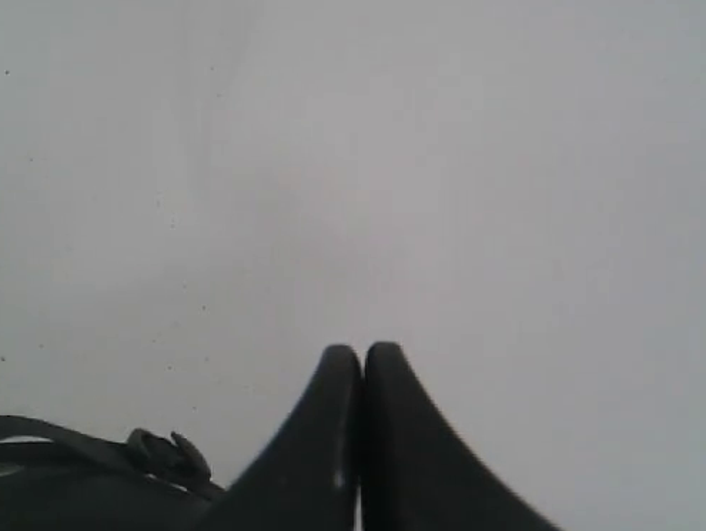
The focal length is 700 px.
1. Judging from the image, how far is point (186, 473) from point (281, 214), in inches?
10.8 inches
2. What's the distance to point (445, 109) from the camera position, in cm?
54.6 centimeters
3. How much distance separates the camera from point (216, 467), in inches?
26.9 inches
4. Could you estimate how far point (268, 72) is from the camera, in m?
0.588 meters
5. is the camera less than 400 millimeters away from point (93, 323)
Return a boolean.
false
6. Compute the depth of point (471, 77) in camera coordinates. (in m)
0.534 meters
